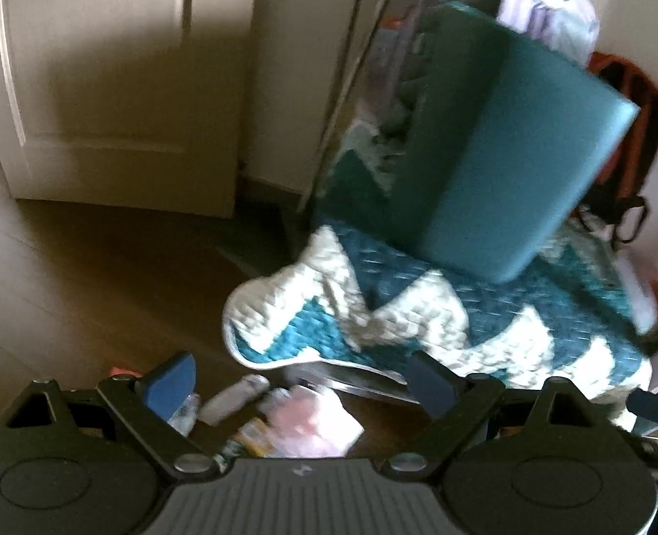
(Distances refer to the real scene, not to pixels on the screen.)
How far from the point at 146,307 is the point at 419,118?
688 mm

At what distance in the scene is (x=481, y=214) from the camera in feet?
1.226

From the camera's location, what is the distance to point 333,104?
717 mm

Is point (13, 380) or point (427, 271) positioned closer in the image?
point (427, 271)

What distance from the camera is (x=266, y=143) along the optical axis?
89.1 cm

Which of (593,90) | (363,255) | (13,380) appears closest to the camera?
(593,90)

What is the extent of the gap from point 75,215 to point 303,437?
88.4 cm

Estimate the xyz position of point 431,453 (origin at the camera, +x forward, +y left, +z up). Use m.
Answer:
(0.063, -0.021, -0.036)

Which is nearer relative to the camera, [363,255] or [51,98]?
[363,255]

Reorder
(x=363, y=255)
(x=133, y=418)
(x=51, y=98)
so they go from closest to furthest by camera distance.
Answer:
(x=133, y=418) < (x=363, y=255) < (x=51, y=98)

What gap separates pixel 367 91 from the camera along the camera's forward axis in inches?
25.91

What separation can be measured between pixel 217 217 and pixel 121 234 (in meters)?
0.276

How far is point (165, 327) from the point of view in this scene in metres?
0.732

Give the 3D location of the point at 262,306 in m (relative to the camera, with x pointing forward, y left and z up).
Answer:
(0.430, 0.079, -0.047)

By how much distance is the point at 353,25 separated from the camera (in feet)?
1.912

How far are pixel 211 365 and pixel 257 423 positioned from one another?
19.3cm

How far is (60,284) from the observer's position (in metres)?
0.726

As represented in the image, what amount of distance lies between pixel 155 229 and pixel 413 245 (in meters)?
0.739

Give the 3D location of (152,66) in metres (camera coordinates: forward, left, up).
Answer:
(0.634, 0.373, 0.435)

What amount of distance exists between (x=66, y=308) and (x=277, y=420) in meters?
0.570

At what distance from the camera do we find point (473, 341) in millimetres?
426

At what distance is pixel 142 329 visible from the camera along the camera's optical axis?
2.348 feet

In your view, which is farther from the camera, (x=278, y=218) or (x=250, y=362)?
(x=278, y=218)
